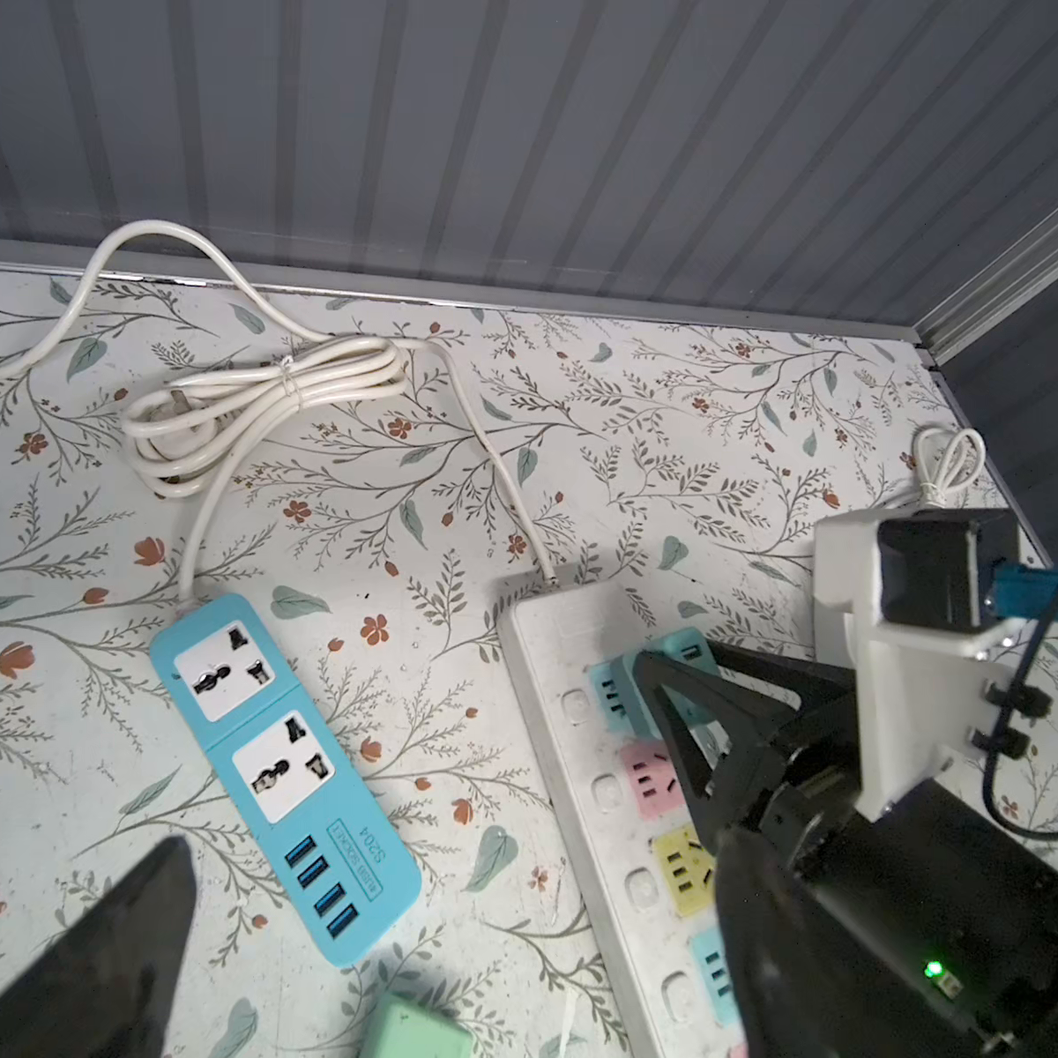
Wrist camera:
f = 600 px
Longest side of the blue USB block at (309, 809) — how long?
Answer: 15.8cm
Give the depth of the green plug at (409, 1019) relative to the camera.
Answer: 24.4cm
how far the blue USB block at (309, 809) from the green plug at (409, 1019)
Answer: 8.8cm
